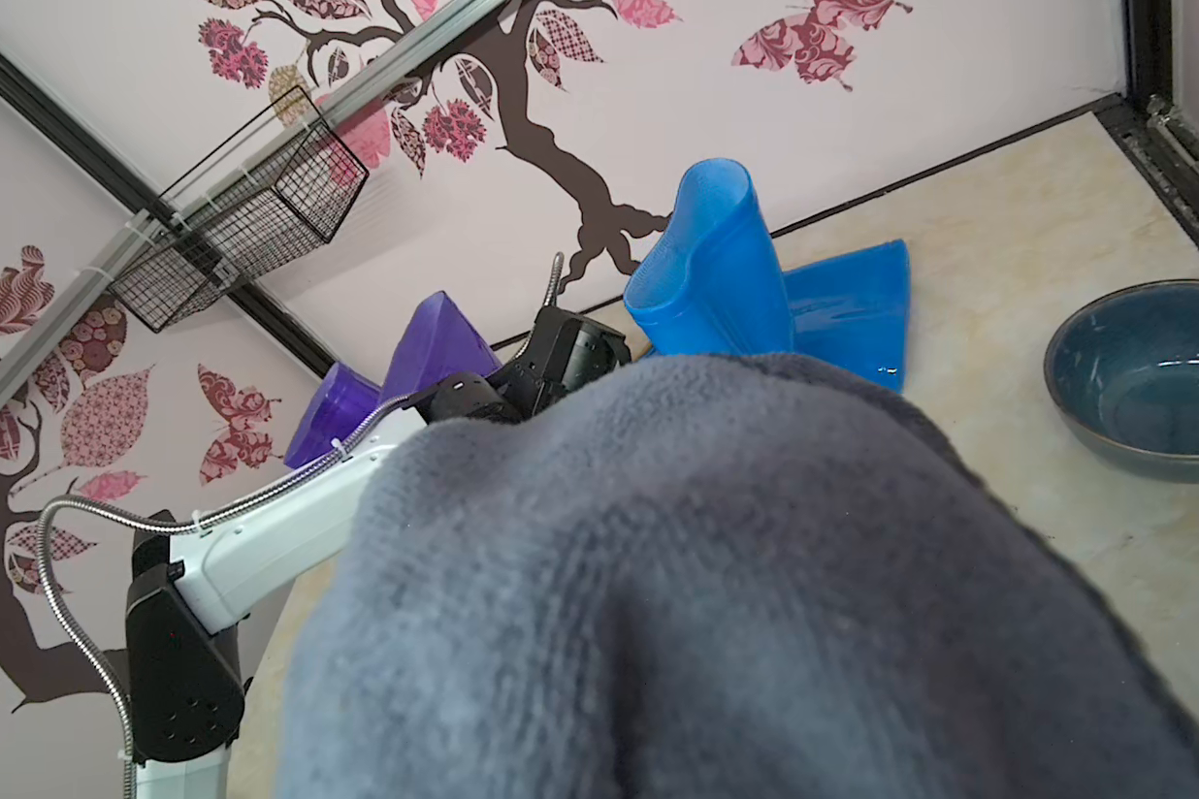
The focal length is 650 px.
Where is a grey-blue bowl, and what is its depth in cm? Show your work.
Pixel: (1193, 375)
Edge pixels: (1191, 280), (1191, 481)
Apparent size = 481 - 280 = 201 px
Physical size ≈ 13.7 cm
Depth = focal length · physical size / apparent size = 650 · 13.7 / 201 = 44.3 cm
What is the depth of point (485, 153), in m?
0.90
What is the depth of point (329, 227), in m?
0.88
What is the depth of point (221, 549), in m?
0.41
